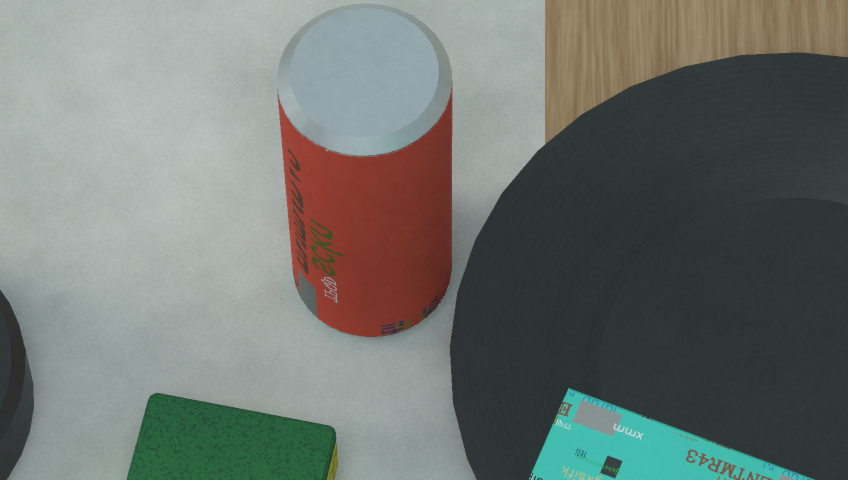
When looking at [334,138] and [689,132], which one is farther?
[689,132]

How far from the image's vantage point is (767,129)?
1.176 m

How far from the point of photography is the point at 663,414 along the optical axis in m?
1.136

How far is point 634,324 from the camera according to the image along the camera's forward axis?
115.1 cm

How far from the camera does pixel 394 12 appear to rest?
105.6 centimetres

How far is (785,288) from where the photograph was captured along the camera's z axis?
1.156 meters

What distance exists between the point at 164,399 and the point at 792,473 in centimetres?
26.4

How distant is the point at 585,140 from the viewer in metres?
1.169

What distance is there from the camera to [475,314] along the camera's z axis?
1.140 meters

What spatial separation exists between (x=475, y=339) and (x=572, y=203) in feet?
0.201

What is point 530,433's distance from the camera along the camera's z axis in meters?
1.124

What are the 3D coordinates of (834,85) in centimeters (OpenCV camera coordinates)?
(13.9, -5.2, 117.9)

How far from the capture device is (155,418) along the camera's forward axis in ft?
3.648

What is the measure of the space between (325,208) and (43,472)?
0.139 metres

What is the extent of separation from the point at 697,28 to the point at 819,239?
3.65 inches

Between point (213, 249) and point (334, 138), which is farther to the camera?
point (213, 249)

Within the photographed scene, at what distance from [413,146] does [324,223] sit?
0.056 m

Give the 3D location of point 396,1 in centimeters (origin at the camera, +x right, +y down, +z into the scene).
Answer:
(-1.0, -8.3, 121.4)

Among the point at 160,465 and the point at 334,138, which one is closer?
the point at 334,138

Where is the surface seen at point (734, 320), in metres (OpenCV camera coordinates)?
(0.103, 0.027, 1.151)

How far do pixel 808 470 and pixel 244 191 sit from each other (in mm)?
214
